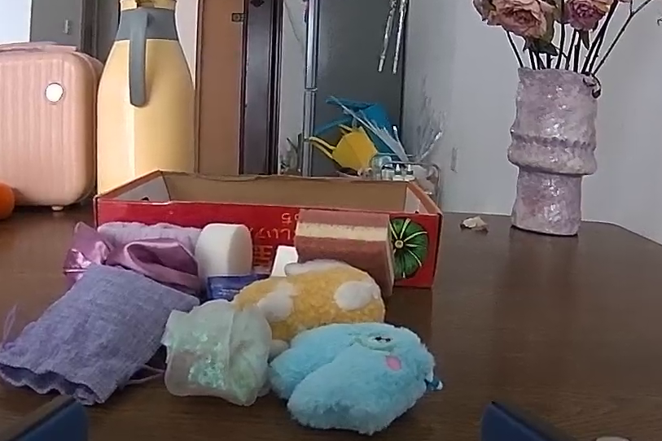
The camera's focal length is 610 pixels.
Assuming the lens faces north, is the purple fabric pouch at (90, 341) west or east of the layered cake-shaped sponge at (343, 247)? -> west
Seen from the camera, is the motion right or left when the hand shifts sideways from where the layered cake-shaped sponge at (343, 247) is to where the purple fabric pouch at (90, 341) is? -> left
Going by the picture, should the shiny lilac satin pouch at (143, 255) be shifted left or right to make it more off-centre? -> left
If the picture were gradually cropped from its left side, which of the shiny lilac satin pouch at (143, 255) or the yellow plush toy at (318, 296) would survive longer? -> the yellow plush toy
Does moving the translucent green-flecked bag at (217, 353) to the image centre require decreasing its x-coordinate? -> no
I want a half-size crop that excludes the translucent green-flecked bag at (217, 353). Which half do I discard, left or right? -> left
